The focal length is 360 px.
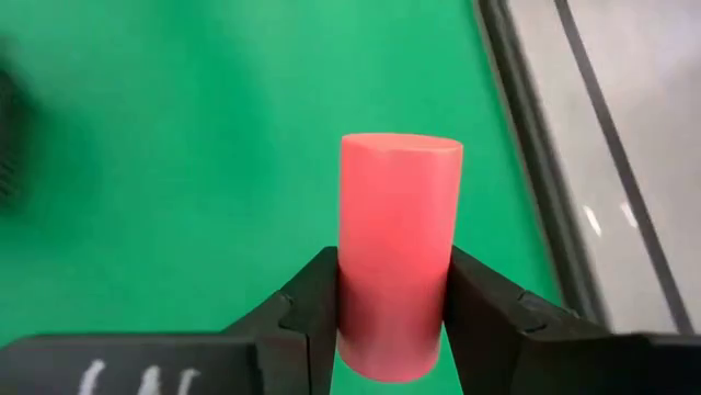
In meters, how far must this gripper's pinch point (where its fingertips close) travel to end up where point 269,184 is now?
0.17

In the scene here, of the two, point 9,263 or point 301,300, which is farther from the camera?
point 9,263

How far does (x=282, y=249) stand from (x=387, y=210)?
18.1 centimetres

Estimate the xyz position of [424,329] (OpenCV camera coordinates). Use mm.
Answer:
(18, 32, 88)

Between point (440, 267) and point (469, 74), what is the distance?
0.28 m

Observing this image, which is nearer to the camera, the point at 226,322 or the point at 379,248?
the point at 379,248

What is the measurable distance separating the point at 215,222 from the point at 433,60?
23.1cm

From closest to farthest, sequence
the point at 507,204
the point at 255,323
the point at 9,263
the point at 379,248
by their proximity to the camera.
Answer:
the point at 255,323
the point at 379,248
the point at 9,263
the point at 507,204

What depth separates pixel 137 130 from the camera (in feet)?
0.83

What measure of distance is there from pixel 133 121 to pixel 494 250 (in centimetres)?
28.6

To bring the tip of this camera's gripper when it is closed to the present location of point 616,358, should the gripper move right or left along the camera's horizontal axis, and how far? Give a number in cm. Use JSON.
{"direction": "right", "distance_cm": 2.0}

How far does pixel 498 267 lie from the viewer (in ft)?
0.90

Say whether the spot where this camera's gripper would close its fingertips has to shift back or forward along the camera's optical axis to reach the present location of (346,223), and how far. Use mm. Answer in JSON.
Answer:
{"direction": "back", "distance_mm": 22}

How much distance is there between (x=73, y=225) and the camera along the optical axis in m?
0.23

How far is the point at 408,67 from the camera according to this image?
31.3 cm

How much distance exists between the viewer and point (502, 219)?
0.29 metres

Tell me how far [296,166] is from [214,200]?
0.06m

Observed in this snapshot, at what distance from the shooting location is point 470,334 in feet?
0.26

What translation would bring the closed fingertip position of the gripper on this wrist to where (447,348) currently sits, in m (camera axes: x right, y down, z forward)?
(0.055, 0.085, 0.139)

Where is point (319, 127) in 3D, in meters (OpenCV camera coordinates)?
(-0.027, -0.057, 0.280)

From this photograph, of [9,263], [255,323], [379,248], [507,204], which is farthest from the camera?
[507,204]

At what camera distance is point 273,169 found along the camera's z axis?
263 mm

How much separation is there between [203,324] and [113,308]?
54 mm

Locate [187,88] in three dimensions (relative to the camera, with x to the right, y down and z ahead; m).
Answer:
(-0.126, -0.085, 0.269)

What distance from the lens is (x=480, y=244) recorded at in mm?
276

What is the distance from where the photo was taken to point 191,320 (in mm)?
224
